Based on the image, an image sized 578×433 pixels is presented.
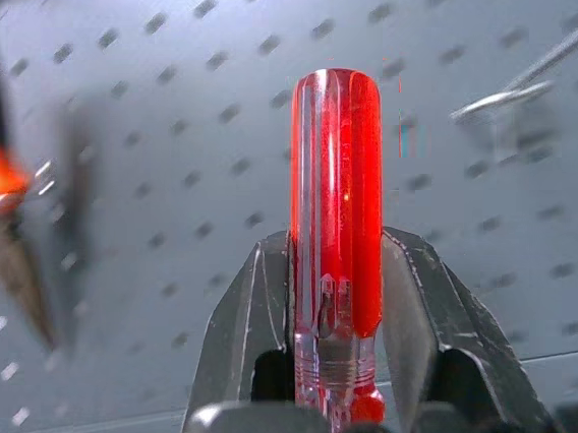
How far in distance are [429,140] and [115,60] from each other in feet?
0.532

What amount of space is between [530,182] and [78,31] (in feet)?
0.768

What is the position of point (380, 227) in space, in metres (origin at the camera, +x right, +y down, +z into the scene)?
(0.022, 0.003, 0.096)

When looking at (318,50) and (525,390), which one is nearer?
(525,390)

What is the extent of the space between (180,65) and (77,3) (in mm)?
63

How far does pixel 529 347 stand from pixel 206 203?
6.77 inches

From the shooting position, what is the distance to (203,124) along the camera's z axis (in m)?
0.202

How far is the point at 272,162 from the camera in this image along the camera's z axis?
0.198 meters

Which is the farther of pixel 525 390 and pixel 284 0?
pixel 284 0

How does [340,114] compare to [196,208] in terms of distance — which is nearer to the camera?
[340,114]

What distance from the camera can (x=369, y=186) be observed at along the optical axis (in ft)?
0.316

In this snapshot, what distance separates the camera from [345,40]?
7.37 inches

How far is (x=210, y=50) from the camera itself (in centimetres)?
19.8

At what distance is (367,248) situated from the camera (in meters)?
0.093

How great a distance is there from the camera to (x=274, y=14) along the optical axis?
0.192 m

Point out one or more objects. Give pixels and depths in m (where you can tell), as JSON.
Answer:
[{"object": "hook", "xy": [525, 88]}, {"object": "red-handled screwdriver", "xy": [334, 218], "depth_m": 0.093}]

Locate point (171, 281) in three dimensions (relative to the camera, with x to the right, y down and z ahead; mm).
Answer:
(-61, 34, 213)

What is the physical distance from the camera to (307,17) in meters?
0.189
